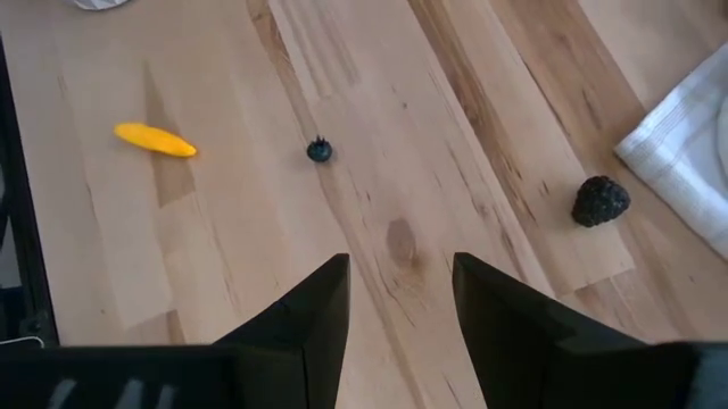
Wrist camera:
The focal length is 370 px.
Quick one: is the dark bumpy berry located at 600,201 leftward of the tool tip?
No

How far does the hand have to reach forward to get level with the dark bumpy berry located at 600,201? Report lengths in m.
0.075m

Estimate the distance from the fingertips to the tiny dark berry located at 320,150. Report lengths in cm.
13.2cm

